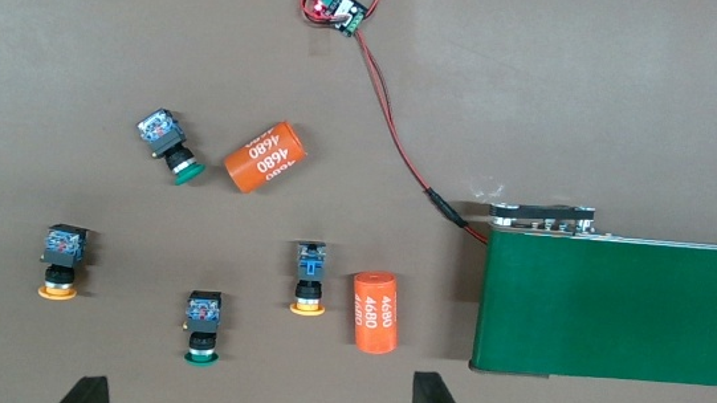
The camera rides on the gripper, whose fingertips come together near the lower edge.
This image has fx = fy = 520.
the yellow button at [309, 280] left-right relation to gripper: right
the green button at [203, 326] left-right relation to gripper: left
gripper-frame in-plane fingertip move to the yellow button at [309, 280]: right: 23 millimetres, down: 68 millimetres
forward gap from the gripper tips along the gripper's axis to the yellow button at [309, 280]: 387 millimetres
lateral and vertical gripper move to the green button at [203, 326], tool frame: left: 94 millimetres, down: 123 millimetres
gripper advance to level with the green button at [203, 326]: 395 millimetres
